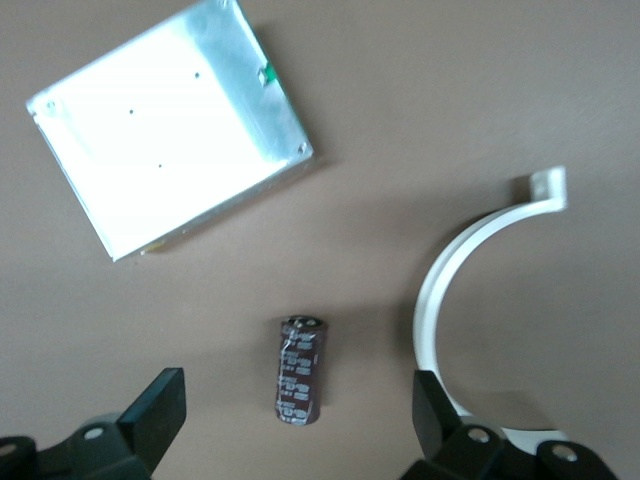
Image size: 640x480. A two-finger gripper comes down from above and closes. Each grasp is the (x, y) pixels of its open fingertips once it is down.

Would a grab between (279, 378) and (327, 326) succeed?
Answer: No

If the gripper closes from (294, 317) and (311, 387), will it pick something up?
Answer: No

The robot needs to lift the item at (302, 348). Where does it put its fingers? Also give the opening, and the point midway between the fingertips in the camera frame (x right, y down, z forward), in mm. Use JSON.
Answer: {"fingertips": [[264, 360], [339, 368]], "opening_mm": 49, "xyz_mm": [-14, 79, 254]}

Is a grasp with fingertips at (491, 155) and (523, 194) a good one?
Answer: No

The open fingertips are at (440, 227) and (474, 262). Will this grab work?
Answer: Yes

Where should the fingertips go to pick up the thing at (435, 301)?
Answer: [[435, 233], [473, 262]]

